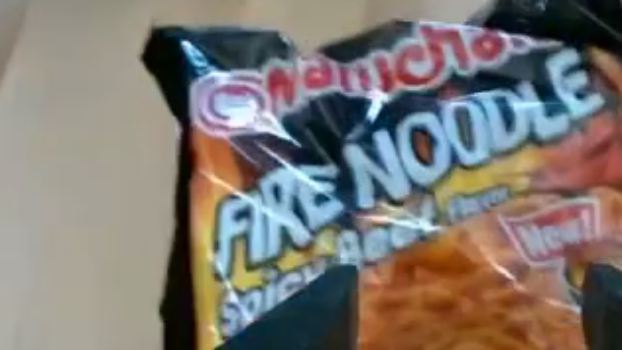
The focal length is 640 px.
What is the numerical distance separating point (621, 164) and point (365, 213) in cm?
6.0

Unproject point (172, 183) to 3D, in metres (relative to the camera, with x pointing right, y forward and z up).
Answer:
(-0.045, 0.220, -0.003)

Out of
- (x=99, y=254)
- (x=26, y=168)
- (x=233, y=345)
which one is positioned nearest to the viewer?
(x=233, y=345)

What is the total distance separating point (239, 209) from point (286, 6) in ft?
0.370

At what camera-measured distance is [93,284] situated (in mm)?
211

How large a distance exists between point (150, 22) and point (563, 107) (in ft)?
0.565

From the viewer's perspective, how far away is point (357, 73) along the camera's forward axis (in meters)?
0.157

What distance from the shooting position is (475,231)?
0.140 meters

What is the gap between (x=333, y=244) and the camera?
0.146m

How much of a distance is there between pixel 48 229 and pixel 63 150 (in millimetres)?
30

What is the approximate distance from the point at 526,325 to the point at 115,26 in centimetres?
19.7

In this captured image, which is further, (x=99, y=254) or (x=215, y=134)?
(x=99, y=254)

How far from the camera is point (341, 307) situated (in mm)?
89

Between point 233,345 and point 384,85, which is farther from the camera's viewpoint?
point 384,85

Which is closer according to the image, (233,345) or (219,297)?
(233,345)

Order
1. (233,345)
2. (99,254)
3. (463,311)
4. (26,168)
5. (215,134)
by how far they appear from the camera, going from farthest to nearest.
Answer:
(26,168) > (99,254) > (215,134) > (463,311) > (233,345)

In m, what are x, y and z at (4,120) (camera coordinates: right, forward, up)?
(-0.111, 0.253, 0.020)

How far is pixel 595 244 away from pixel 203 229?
0.091 m

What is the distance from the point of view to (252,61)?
0.550 ft

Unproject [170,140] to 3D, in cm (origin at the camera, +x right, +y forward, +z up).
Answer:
(-4.7, 22.9, 1.2)

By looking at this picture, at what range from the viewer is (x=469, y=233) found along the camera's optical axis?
0.140 meters

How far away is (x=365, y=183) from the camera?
14.8 cm

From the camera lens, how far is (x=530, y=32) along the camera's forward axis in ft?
0.496
